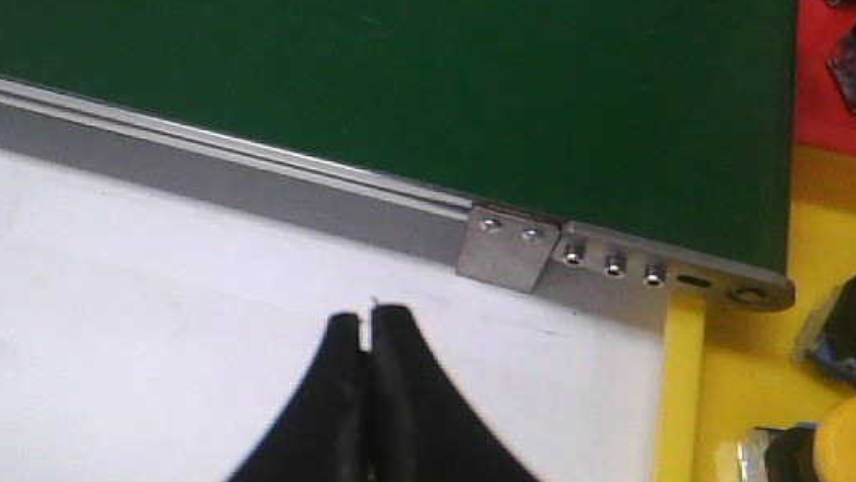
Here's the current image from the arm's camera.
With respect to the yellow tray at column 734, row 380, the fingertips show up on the left side of the frame.
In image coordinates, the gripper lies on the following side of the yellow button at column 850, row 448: left.
